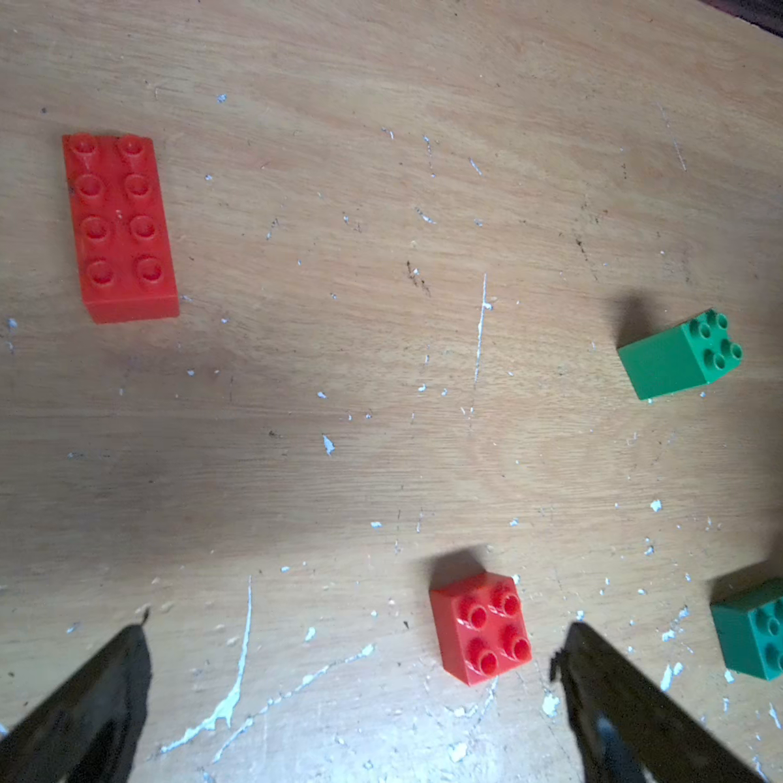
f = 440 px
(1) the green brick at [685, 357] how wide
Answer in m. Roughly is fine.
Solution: 0.03
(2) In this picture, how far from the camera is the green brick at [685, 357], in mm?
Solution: 231
